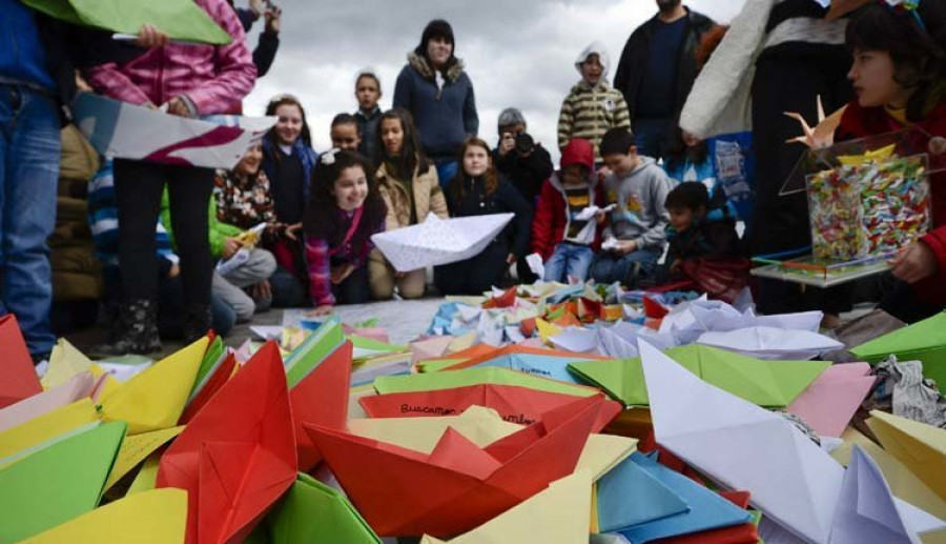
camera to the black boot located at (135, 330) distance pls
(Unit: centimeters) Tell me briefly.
Close to 366 cm.
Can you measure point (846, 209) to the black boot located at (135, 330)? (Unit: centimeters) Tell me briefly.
They're about 235 cm apart.
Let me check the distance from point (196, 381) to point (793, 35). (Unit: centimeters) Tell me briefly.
Somewhere around 214 cm.
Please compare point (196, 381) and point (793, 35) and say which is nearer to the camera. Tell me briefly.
Point (196, 381) is in front.
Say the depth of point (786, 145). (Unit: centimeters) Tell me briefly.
327 cm.
